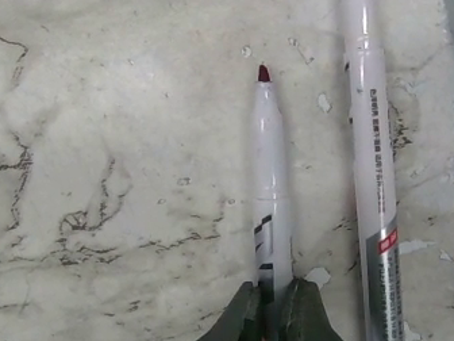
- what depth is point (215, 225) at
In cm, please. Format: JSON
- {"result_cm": 14.9}
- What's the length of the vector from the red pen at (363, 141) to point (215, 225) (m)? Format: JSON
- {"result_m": 0.048}
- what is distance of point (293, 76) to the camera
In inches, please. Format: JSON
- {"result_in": 5.5}
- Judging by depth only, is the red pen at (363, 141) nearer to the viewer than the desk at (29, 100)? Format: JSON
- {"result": true}
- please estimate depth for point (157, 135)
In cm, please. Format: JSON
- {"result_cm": 14.8}
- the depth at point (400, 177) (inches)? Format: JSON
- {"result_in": 5.4}
